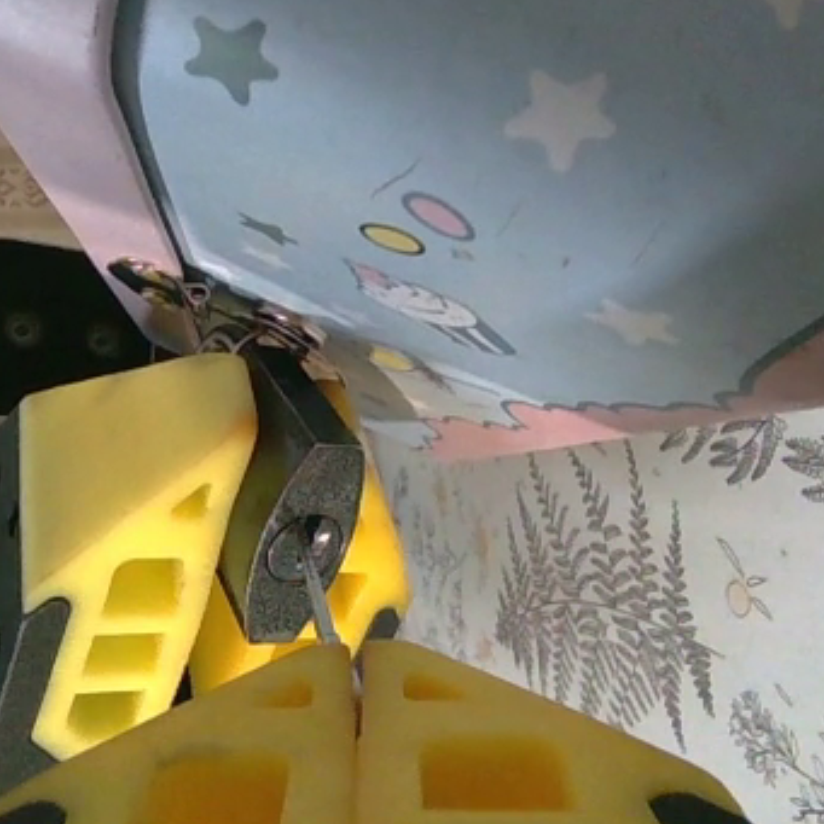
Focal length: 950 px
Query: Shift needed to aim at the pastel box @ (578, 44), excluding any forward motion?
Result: right: 0.6 inches, up: 2.5 inches
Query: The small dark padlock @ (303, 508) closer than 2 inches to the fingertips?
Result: yes
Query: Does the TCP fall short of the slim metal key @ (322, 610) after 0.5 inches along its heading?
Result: yes
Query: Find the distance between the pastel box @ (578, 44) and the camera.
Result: 2.5 inches
